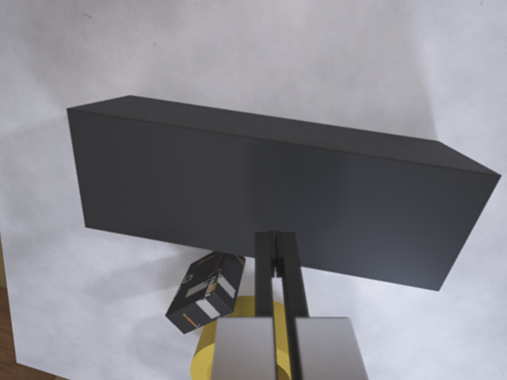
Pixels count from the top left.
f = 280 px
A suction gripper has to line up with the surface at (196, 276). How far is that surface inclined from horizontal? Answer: Approx. 90 degrees
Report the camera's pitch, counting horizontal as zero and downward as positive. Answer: Approx. 64 degrees
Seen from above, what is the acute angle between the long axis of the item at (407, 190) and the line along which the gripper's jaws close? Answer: Approx. 7 degrees
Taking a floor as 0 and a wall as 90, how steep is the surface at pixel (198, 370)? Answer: Approx. 0 degrees
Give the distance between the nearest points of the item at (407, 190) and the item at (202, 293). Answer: Approx. 3.8cm
